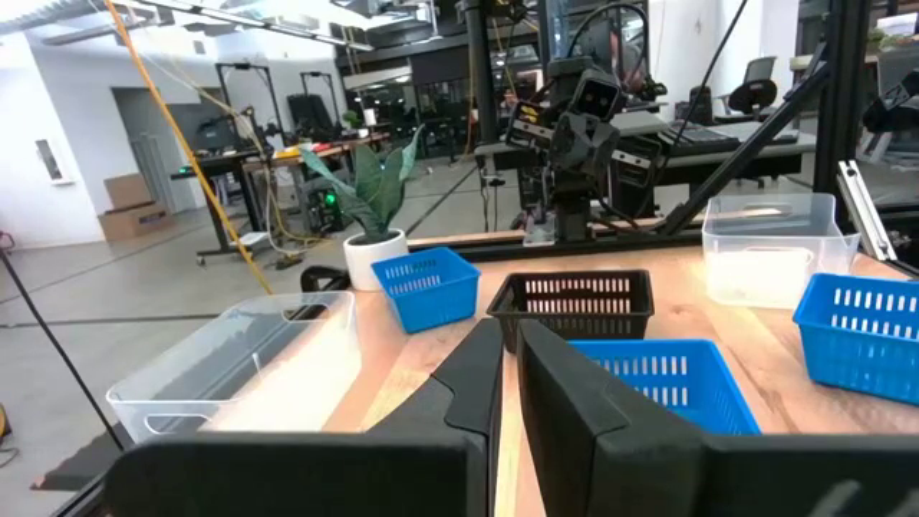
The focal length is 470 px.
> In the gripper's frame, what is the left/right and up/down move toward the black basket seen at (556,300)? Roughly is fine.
9 cm right, 17 cm down
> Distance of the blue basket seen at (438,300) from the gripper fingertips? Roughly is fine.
approximately 44 cm
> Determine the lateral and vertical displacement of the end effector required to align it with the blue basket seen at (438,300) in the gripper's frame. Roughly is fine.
4 cm left, 17 cm down
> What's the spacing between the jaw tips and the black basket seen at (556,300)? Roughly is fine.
approximately 43 cm
